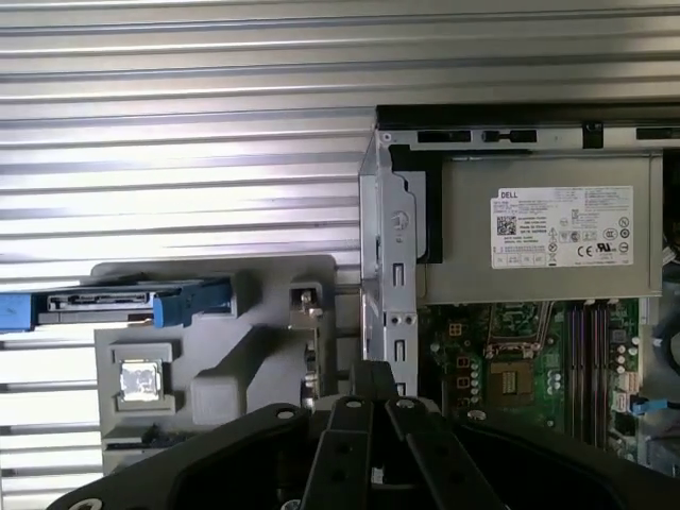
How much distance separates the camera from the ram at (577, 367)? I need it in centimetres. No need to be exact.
Measured from the camera, the ram at (577, 367) is 37 centimeters away.
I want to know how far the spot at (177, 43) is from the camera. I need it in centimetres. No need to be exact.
Seen from the camera, the spot at (177, 43) lies at a depth of 37 centimeters.
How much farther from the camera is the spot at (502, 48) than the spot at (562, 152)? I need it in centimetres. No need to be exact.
From the camera, the spot at (502, 48) is more distant than the spot at (562, 152) by 15 centimeters.
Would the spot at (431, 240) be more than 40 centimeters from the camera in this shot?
No
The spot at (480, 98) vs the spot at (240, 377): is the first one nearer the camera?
No
